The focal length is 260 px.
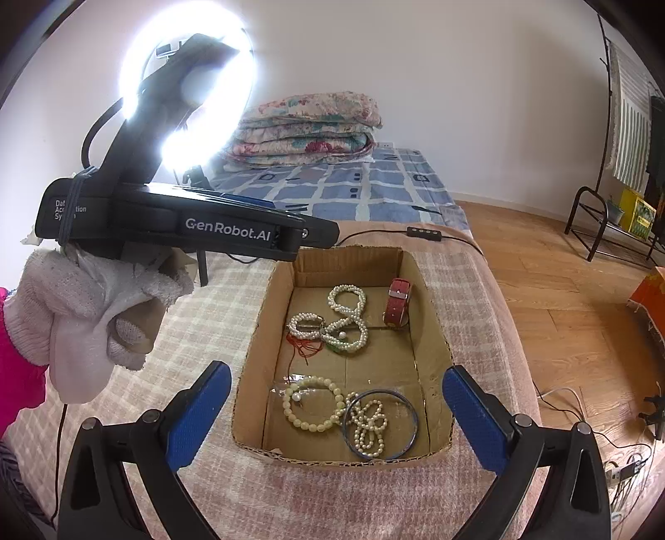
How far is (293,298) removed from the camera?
0.352m

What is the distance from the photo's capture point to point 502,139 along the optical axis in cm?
112.1

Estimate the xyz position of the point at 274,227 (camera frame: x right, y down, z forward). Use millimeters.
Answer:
(-25, -25, 100)

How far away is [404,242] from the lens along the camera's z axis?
1.492ft

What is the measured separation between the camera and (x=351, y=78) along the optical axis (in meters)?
1.085

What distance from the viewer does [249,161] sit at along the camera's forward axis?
101.5 cm

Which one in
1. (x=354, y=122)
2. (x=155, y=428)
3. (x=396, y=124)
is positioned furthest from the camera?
(x=396, y=124)

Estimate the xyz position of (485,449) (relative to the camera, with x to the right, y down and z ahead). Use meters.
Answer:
(0.051, 0.055, 0.063)

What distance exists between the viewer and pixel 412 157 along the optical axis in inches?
43.31

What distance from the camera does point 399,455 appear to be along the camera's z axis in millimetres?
185

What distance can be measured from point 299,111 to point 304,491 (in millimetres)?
1113

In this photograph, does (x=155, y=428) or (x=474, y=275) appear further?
(x=474, y=275)

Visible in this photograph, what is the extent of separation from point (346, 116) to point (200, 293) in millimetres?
841

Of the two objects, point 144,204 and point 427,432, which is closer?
point 144,204

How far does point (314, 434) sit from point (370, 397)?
65 mm

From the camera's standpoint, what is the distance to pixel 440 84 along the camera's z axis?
1.008 metres

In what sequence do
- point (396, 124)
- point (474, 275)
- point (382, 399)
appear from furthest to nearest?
1. point (396, 124)
2. point (474, 275)
3. point (382, 399)

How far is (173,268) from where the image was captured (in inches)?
4.37

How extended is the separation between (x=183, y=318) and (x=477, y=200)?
1734 millimetres

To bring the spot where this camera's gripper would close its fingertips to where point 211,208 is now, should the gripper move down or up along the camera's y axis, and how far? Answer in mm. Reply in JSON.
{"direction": "up", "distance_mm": 66}

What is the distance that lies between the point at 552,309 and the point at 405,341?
869mm

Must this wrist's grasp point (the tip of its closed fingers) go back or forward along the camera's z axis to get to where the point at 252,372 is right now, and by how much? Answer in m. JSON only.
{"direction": "forward", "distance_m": 0.086}

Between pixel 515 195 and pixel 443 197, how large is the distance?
45.84 inches

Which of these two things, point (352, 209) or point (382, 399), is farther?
point (352, 209)

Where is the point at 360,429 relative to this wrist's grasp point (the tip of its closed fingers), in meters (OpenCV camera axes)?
(0.023, 0.090, 0.076)

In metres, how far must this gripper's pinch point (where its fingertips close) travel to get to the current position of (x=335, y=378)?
0.140

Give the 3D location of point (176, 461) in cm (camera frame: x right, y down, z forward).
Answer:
(-4.9, 5.3, 5.4)
